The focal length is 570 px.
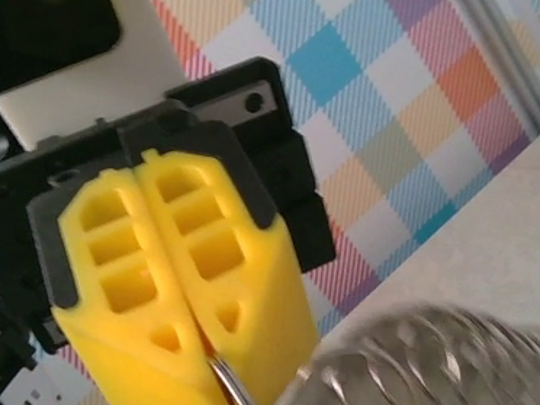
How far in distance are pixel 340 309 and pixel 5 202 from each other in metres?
0.81

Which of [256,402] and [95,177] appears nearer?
[256,402]

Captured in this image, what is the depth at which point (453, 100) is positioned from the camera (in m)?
0.93

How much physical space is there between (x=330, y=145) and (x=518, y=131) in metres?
0.34

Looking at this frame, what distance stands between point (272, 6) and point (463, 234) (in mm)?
422

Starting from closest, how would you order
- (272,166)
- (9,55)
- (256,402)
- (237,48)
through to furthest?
(256,402) < (9,55) < (272,166) < (237,48)

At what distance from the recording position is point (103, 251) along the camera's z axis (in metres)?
0.12

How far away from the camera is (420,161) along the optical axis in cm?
92.5

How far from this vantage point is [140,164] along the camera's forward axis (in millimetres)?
137

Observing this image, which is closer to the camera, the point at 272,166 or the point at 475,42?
the point at 272,166

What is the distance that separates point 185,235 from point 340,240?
79.5 cm

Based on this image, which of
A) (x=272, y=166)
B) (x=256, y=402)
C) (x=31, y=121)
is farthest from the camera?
(x=272, y=166)

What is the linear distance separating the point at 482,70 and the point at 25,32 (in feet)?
2.98

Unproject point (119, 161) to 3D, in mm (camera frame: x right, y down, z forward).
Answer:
(-39, -10, 148)

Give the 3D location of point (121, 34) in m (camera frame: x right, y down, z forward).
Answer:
(-0.037, -0.042, 0.146)

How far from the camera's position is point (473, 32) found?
918 mm

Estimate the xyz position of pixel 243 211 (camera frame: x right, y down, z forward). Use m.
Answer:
(-0.006, 0.002, 0.122)

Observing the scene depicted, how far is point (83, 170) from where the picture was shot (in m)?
0.15

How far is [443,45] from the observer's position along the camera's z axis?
908 millimetres

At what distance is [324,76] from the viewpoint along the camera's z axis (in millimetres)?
857

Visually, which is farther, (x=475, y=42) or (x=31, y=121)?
(x=475, y=42)

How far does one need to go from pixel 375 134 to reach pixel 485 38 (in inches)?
9.05

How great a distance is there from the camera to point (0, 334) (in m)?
0.45
